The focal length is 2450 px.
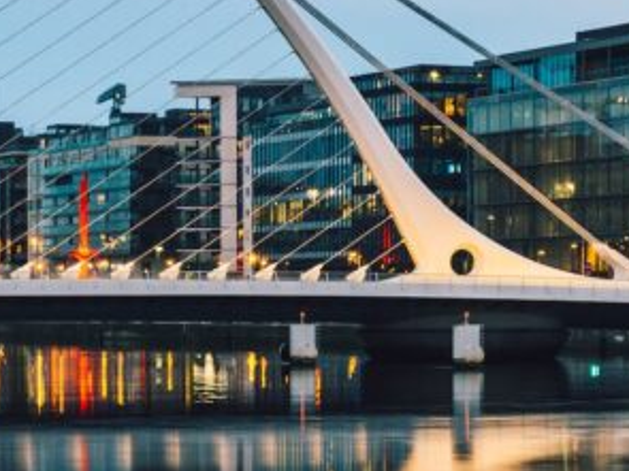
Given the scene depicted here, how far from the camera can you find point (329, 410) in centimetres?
6814

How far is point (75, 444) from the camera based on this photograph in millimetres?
55715

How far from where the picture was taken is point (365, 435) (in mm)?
56537

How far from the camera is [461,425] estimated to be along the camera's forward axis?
5966 centimetres

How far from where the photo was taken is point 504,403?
69.1 meters

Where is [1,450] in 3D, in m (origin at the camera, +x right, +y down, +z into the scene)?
(-6.88, 4.73, 54.06)

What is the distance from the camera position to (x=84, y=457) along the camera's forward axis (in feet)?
170

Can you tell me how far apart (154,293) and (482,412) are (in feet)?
55.3

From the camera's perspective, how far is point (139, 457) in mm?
51451

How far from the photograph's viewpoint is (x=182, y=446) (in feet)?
178

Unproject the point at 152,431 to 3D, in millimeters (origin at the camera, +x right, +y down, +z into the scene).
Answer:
(-3960, 4802, 60064)

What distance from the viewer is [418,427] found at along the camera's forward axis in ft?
194

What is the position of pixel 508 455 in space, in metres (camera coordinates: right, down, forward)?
(3.94, 4.46, 49.48)
